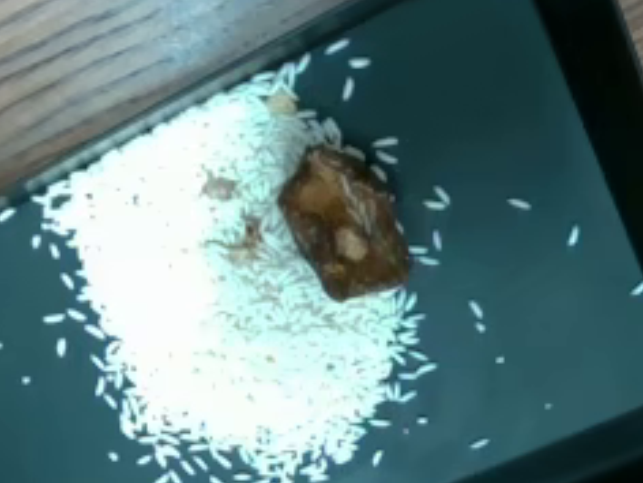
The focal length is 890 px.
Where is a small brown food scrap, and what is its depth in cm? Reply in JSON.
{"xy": [336, 203], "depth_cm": 24.2}
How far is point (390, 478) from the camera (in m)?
0.30
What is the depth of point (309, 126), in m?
0.25
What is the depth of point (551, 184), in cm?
26.1
